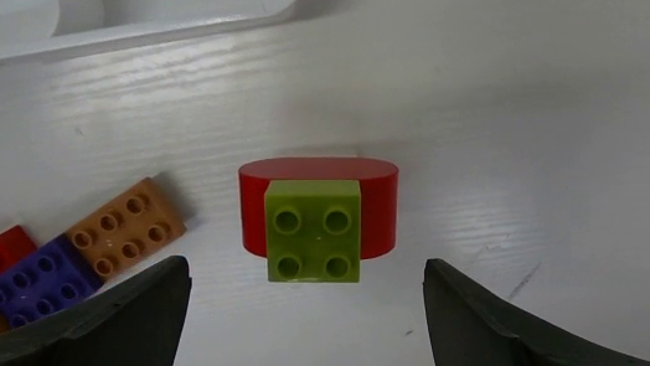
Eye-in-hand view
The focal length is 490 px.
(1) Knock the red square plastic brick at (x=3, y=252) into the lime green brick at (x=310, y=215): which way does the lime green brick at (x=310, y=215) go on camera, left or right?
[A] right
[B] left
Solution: [A]
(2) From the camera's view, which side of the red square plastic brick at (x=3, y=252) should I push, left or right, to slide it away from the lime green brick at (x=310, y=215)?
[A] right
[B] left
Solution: [A]
